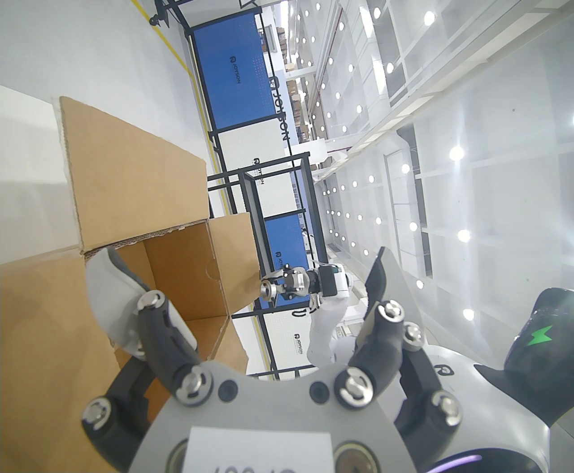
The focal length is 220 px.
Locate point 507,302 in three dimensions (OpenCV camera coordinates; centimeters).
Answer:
(367.8, 98.2, 311.4)

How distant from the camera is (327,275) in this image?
578 mm

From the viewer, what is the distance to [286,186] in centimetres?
304.0

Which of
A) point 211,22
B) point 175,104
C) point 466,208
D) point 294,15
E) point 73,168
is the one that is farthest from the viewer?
point 294,15

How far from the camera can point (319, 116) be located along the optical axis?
6064 millimetres

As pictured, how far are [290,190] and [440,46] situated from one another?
3246mm

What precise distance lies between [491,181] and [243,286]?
4.280 m

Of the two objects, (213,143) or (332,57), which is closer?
(213,143)

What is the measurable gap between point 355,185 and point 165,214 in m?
6.702

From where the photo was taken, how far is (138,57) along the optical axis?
1629mm

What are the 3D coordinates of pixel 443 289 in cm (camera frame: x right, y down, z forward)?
(348.5, 100.7, 428.8)

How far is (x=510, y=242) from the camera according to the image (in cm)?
293.3

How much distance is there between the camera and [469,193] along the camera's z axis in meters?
3.399

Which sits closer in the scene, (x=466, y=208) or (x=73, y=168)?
(x=73, y=168)

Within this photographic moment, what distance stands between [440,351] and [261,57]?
357.9cm

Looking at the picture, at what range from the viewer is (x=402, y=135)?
4.479 meters

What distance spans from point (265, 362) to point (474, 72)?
17.981 feet

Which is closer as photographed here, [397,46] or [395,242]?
[397,46]

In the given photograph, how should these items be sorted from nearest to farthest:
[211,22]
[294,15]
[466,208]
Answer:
[211,22]
[466,208]
[294,15]

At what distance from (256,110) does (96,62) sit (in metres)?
2.033

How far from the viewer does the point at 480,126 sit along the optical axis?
9.862 ft

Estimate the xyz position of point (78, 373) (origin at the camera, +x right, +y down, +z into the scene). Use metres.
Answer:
(-0.137, 0.093, 0.139)

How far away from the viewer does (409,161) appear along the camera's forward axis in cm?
438.7
